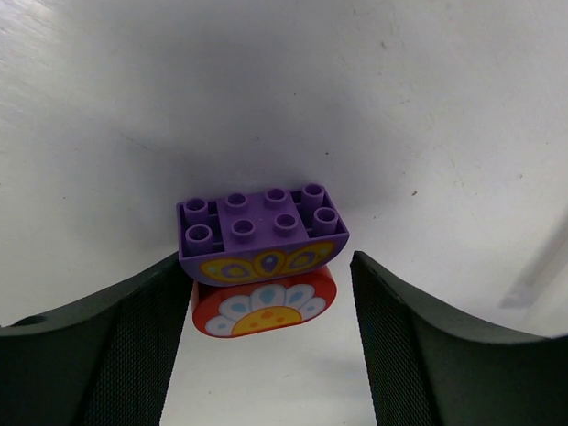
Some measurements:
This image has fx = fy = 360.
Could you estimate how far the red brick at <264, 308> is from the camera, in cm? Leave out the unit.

14.6

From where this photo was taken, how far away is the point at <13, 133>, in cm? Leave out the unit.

11.3

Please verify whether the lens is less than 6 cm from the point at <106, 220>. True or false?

False

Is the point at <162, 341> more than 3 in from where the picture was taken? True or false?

True

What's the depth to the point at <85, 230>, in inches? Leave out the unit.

5.6

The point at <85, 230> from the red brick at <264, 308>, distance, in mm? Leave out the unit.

78

